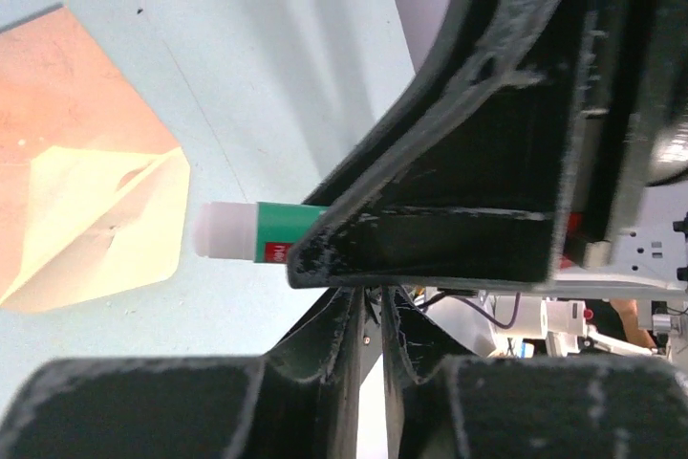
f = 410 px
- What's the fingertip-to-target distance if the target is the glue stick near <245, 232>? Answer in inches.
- roughly 2 inches
